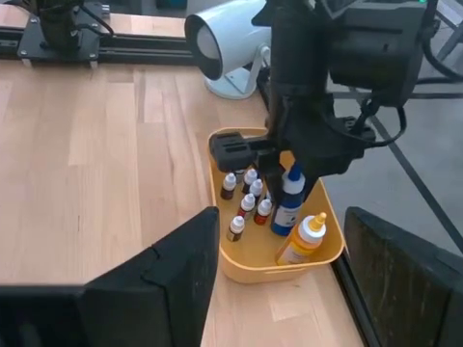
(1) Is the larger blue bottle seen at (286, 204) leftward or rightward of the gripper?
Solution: Right.
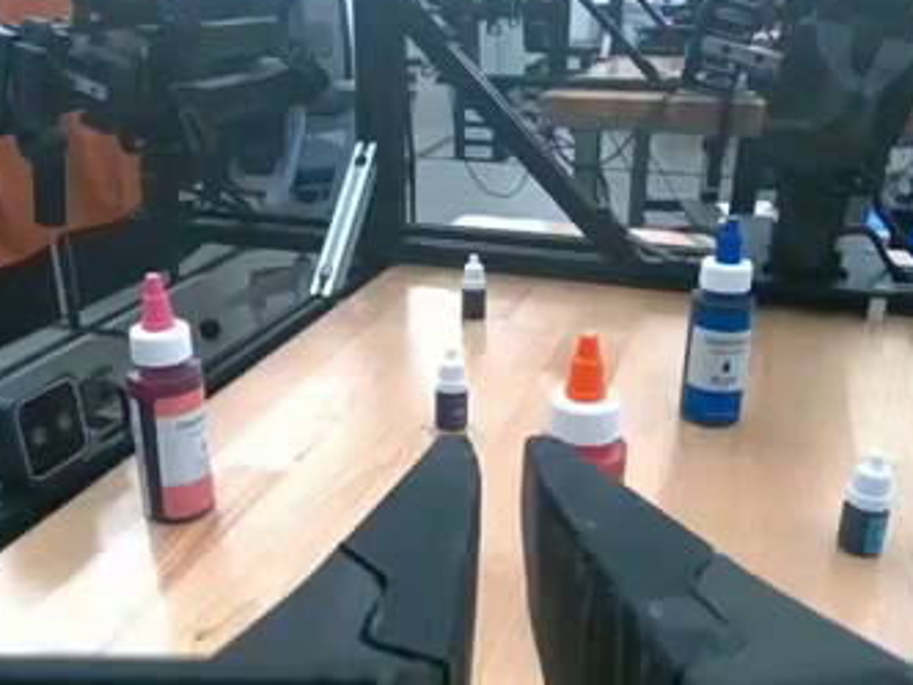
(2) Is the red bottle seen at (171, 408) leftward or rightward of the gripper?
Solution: Left.
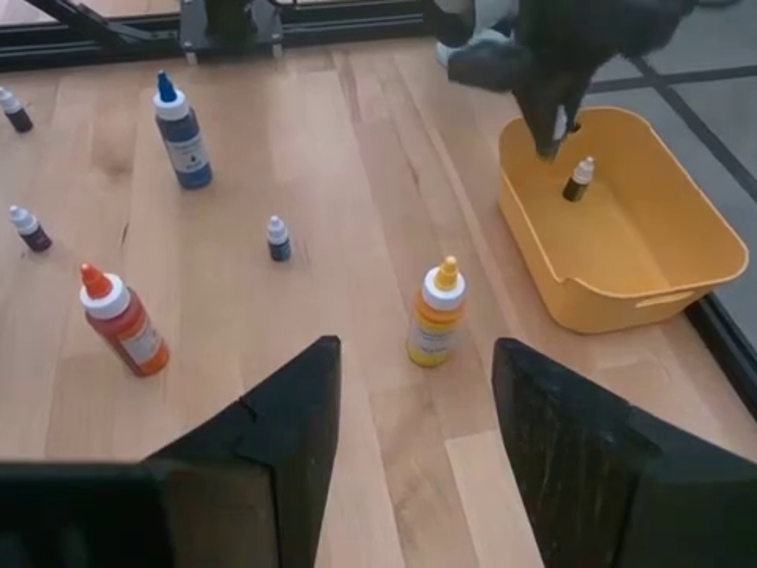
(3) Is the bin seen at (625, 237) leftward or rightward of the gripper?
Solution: Right.
